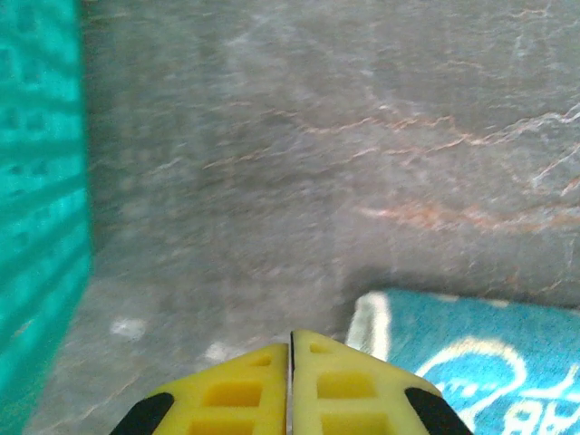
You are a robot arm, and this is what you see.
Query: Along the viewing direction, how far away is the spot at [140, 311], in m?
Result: 0.138
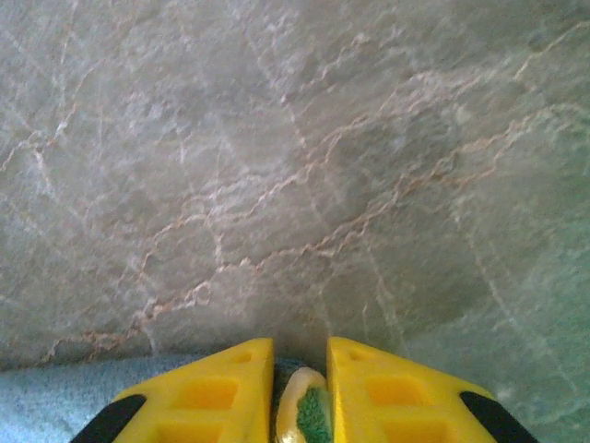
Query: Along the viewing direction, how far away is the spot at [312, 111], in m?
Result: 0.086
